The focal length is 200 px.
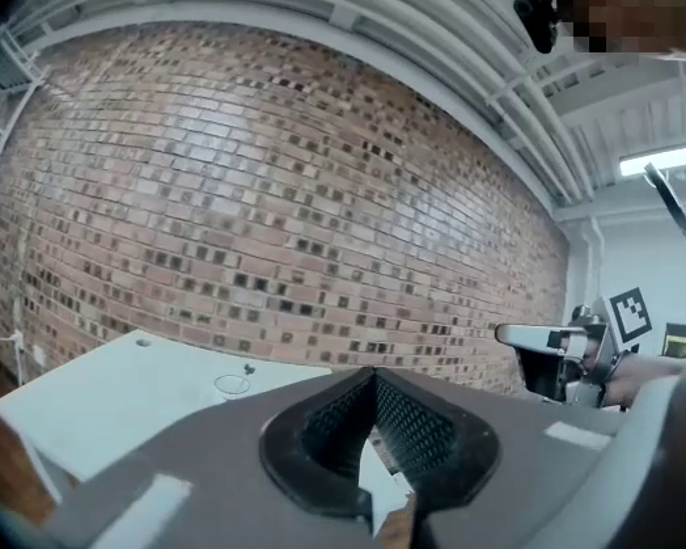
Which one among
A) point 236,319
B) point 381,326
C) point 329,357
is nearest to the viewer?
point 236,319

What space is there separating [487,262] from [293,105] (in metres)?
1.399

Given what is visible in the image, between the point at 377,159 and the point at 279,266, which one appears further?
the point at 377,159

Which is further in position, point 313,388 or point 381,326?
point 381,326

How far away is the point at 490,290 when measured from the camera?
1.093 meters

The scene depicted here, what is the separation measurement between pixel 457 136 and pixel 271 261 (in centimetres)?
134.0

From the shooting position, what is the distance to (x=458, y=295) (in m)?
1.003

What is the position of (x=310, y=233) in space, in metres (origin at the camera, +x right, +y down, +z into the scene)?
(-0.128, -0.160, 0.774)

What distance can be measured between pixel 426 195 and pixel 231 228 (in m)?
0.908

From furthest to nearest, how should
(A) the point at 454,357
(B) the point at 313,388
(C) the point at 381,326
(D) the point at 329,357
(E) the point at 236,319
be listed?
(A) the point at 454,357 > (C) the point at 381,326 > (D) the point at 329,357 > (E) the point at 236,319 > (B) the point at 313,388

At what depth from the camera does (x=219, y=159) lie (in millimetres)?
663

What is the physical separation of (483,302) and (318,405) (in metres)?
1.357

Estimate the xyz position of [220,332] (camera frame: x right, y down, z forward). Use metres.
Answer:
(-0.464, 0.213, 0.685)

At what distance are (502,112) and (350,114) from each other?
1.096 metres

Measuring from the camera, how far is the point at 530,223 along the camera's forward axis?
4.218ft

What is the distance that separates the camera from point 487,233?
1078mm

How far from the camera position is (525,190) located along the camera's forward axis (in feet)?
4.165

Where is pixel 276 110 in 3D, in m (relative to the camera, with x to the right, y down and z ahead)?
(-0.308, -0.709, 0.712)

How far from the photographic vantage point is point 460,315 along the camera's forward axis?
1011mm

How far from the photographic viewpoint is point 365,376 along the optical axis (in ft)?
0.329

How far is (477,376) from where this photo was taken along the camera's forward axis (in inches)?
42.68

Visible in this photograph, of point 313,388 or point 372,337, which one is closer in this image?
point 313,388

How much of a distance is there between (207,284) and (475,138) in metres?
1.803
